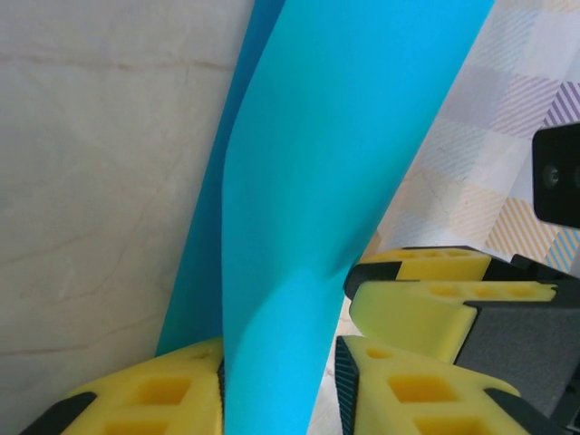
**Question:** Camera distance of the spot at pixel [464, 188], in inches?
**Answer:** 10.4

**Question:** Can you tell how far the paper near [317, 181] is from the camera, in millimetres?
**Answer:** 100

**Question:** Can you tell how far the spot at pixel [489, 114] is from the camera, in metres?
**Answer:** 0.235

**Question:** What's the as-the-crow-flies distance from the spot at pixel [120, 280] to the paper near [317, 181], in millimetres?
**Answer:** 56

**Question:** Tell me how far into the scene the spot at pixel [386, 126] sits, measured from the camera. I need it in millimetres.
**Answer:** 114

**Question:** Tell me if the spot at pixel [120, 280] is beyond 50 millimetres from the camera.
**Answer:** yes

